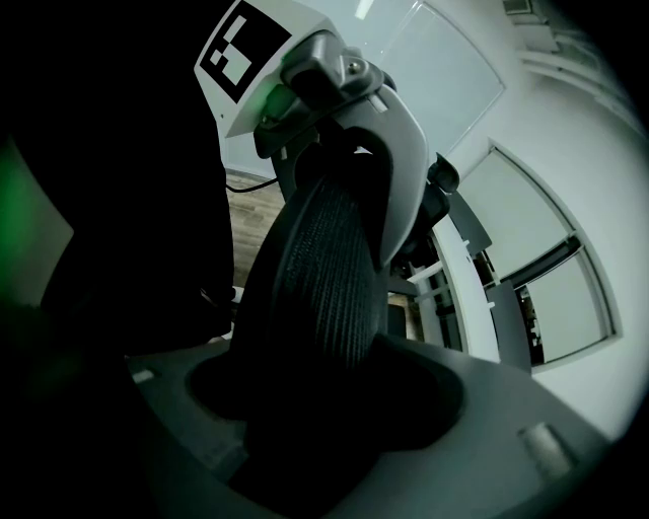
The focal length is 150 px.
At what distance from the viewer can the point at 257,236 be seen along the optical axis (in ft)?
4.307

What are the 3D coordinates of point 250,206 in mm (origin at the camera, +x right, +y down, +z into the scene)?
(-774, -537, 1447)

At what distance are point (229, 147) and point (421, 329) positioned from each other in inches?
120.42

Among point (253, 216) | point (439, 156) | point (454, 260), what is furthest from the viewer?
point (253, 216)

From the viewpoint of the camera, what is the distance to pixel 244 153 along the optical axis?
1481 mm

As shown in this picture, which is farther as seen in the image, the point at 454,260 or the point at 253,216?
the point at 253,216

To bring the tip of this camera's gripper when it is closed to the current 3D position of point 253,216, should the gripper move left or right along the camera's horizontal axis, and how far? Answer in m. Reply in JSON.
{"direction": "left", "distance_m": 0.712}

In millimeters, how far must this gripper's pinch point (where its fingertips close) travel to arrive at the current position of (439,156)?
1314

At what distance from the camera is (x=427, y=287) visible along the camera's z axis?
1765 mm

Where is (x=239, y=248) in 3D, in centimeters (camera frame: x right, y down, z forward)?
(-73.3, -7.7, 120.2)

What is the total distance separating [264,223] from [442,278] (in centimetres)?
218.9

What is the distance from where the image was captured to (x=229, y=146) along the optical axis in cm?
136.7

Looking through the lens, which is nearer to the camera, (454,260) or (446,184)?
(446,184)

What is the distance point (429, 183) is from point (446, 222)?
617 mm

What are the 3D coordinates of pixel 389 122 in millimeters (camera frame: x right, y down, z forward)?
(33, -70, 60)

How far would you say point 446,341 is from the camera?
4.548 feet

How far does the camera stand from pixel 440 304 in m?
1.572

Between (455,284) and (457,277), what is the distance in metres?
0.088

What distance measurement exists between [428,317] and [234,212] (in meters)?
2.395

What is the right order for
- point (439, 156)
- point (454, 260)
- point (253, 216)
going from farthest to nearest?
point (253, 216) → point (454, 260) → point (439, 156)

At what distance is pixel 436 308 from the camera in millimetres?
1604

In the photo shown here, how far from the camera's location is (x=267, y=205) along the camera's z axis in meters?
1.535

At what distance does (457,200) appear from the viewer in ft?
4.544

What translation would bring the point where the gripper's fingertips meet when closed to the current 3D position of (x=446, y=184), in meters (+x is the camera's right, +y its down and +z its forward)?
(0.829, -0.548, 0.706)
